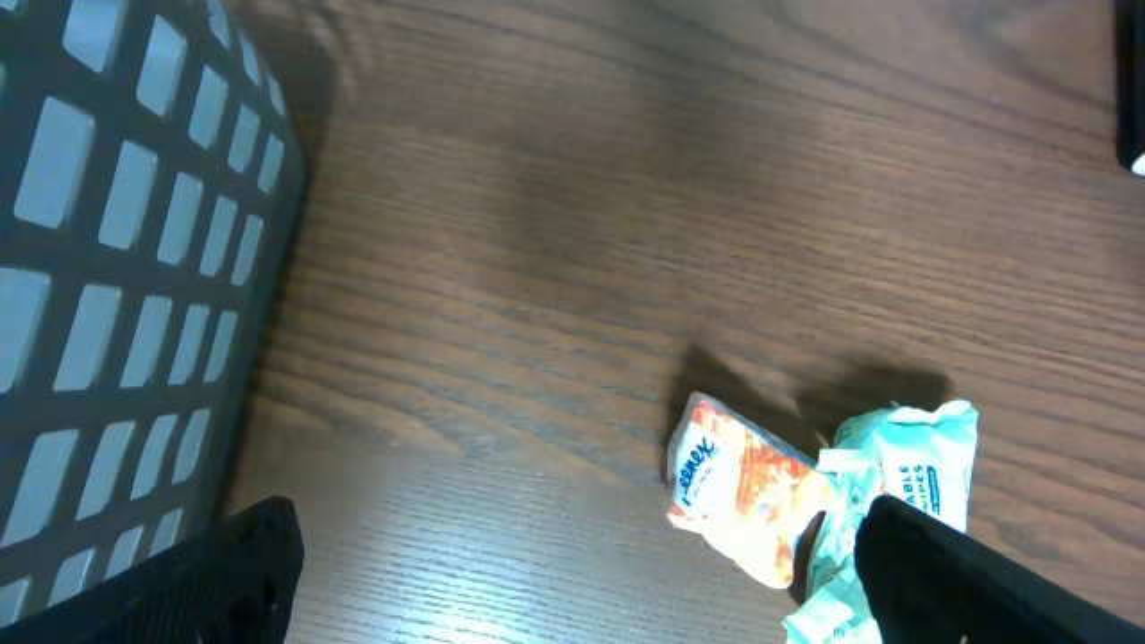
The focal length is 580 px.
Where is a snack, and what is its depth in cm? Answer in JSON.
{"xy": [754, 492], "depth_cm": 21.6}
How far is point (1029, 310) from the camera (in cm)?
26.6
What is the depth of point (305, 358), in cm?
25.8
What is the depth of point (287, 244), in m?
0.263
